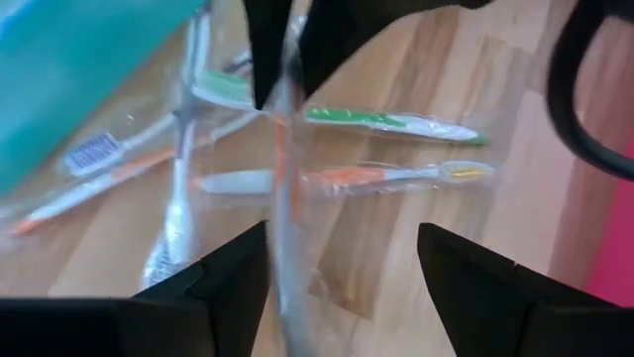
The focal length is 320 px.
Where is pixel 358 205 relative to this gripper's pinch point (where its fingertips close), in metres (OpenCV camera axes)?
(0.015, -0.003, 0.088)

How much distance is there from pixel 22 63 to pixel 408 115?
0.22 metres

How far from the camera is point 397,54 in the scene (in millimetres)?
225

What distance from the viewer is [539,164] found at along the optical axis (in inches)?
8.37

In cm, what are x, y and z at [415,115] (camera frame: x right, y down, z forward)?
(6.5, -4.3, 21.3)

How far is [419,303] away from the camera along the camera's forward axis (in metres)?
0.19

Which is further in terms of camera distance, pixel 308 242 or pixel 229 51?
pixel 229 51

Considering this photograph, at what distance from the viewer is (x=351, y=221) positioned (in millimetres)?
195

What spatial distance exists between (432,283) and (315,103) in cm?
14.5

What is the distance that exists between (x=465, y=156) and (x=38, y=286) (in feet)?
0.86

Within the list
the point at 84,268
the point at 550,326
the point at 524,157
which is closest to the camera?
the point at 550,326

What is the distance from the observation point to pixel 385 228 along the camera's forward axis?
195 millimetres

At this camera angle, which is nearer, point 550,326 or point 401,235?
point 550,326

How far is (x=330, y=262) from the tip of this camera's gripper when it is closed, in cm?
8.4

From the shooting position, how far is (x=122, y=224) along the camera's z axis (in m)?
0.18

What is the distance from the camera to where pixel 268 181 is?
0.20m

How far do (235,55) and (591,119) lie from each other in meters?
0.25

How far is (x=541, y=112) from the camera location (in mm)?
222

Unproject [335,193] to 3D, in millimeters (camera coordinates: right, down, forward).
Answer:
(12, 9, 198)

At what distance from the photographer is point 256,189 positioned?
19.5 centimetres

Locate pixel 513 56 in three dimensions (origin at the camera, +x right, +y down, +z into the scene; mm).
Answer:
(143, -90, 232)

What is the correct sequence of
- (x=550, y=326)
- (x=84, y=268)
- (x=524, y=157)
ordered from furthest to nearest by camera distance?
(x=524, y=157), (x=84, y=268), (x=550, y=326)

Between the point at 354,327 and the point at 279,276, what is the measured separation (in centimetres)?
5.1

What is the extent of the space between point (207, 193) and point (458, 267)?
150 millimetres

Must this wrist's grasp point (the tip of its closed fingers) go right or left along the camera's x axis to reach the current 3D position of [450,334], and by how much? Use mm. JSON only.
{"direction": "right", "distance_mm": 26}

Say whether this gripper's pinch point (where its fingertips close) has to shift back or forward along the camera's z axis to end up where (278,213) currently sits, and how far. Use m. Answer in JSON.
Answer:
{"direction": "forward", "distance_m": 0.083}
